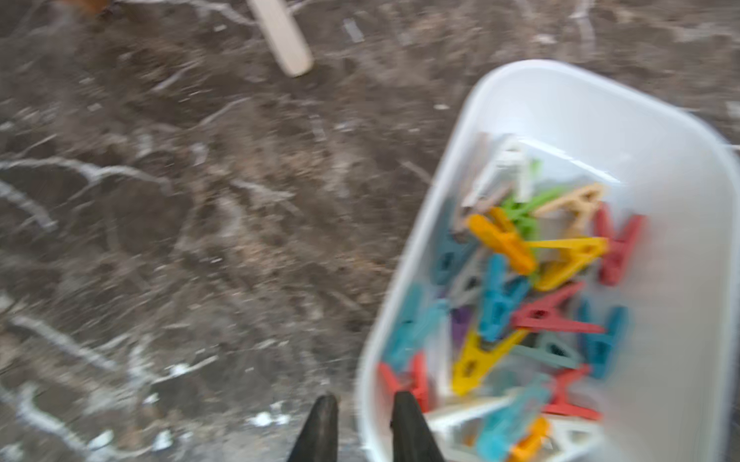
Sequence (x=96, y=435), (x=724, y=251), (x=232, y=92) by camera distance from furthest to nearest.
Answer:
(x=232, y=92) → (x=96, y=435) → (x=724, y=251)

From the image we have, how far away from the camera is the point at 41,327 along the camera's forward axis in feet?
0.740

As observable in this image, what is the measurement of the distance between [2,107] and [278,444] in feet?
1.099

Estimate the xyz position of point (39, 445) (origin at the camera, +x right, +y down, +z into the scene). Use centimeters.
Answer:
(-20.9, 12.6, 20.9)

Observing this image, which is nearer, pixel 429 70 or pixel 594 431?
pixel 594 431

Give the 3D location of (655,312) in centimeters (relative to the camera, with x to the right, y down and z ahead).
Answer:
(17.8, 4.7, 21.4)

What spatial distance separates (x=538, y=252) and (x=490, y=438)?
11.3 centimetres

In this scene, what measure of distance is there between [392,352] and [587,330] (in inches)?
4.75

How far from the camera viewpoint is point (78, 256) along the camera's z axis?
23.8 centimetres

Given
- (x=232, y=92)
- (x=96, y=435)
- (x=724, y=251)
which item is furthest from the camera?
(x=232, y=92)

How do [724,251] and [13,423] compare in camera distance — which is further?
[13,423]

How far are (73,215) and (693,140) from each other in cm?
42.3

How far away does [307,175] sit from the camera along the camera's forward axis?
0.259 metres

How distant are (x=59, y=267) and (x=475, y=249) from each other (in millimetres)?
296

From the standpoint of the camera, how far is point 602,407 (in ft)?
0.716

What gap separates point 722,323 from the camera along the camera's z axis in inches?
6.89

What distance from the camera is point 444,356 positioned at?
0.700 ft

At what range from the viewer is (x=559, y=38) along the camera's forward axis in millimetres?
299

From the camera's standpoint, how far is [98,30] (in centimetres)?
28.8

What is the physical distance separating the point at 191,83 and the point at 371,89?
152 millimetres

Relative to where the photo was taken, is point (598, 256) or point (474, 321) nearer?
point (474, 321)

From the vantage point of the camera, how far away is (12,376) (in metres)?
0.218

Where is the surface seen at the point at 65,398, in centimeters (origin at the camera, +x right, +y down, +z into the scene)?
(-19.8, 10.1, 21.6)
